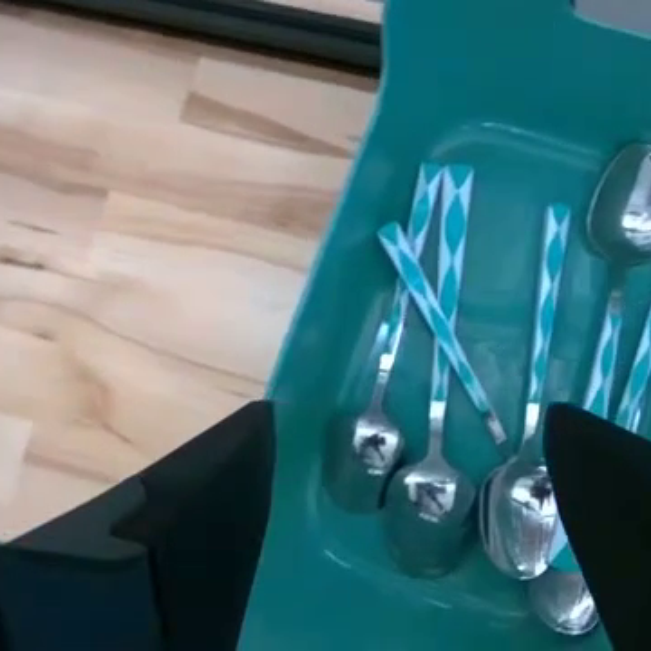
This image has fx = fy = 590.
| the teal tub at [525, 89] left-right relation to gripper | right |
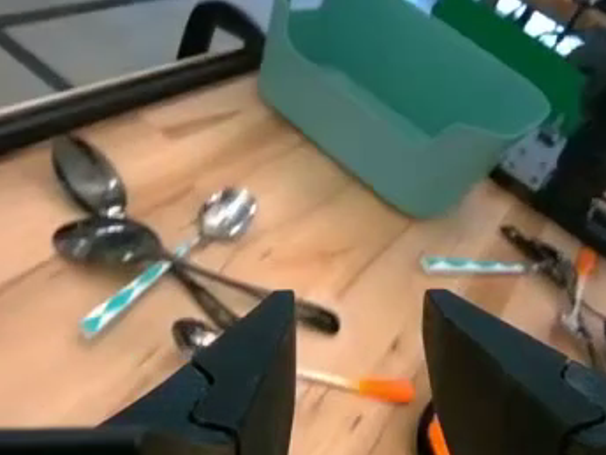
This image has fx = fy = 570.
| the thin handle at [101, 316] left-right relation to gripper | left |
